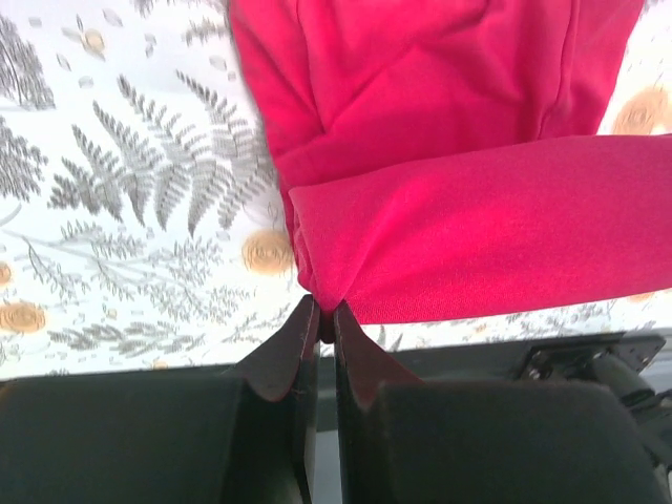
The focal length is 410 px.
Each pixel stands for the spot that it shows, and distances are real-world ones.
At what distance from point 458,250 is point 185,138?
0.171m

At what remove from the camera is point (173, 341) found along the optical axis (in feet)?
1.062

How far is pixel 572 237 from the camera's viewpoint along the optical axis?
0.147m

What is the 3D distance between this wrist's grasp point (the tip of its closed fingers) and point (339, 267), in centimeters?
2.5

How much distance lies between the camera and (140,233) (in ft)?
0.865

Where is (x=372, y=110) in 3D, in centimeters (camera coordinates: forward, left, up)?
(23.6, -2.6, 8.3)

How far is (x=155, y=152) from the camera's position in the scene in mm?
236

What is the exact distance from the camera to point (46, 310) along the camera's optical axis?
280 mm

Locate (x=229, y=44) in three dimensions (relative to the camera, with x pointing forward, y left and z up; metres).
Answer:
(0.213, 0.051, 0.110)

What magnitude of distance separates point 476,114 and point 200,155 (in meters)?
0.169

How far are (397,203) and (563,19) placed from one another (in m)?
0.165

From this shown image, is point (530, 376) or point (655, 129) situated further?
point (530, 376)

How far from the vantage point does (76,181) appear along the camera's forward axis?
0.771ft

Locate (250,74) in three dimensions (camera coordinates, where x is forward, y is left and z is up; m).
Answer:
(0.217, 0.041, 0.096)

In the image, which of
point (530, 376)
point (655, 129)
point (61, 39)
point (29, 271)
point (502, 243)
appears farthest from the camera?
point (530, 376)

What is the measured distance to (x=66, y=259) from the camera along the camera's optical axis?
0.262 m

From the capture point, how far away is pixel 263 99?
8.82 inches

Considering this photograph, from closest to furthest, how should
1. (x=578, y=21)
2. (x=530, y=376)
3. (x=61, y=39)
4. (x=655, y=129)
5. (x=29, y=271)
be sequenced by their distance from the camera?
(x=61, y=39) < (x=578, y=21) < (x=29, y=271) < (x=655, y=129) < (x=530, y=376)

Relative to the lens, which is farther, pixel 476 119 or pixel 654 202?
pixel 476 119

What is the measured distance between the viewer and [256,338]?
0.343 metres

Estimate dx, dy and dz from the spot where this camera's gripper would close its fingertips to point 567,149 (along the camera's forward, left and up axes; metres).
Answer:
(0.016, -0.099, 0.061)

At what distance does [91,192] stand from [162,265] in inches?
2.54

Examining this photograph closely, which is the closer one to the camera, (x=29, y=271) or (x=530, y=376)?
(x=29, y=271)

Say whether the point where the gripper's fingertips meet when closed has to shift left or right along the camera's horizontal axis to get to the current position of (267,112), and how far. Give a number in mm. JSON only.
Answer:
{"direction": "left", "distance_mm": 32}

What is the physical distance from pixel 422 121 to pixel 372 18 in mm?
67

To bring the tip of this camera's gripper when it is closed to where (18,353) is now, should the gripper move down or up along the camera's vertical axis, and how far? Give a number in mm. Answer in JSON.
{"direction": "down", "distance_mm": 53}

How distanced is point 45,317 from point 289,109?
22.2 cm
